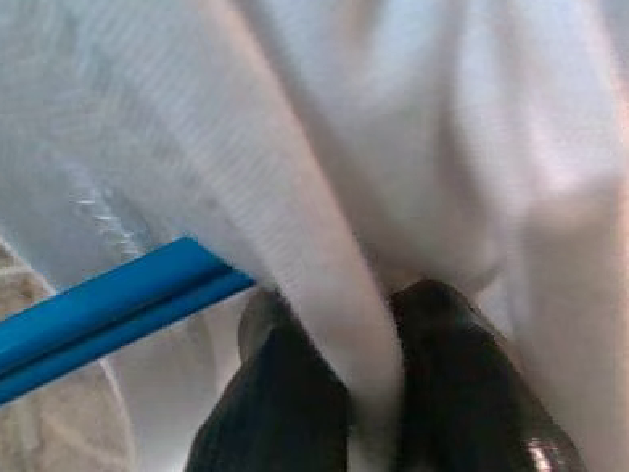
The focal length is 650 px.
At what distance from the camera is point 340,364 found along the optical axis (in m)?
0.066

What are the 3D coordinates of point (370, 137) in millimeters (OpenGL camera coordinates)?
(6, 10, -72)

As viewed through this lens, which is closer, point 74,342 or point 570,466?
point 570,466

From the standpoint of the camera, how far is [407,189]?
0.075 m

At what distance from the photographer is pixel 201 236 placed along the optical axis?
0.274 feet

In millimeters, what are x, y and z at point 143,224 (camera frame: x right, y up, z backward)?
(-25, 2, -95)

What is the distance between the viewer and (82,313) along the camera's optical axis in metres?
0.086

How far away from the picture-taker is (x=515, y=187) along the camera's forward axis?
7.1 centimetres

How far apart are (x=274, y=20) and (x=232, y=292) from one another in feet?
0.117

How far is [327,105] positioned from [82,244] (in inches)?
2.05

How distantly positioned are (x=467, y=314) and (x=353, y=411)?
0.052 ft

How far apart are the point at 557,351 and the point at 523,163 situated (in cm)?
2.3

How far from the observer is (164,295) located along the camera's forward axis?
8.5 cm

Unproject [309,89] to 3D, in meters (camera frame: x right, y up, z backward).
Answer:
(-0.001, 0.015, -0.068)

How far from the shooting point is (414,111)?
0.233 ft

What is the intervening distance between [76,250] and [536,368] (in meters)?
0.070

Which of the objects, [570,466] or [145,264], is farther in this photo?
[145,264]

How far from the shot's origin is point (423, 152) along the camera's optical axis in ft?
0.240

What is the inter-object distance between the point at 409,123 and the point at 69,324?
0.051 m

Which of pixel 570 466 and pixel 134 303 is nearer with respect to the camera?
pixel 570 466

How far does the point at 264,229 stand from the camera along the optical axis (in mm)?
64
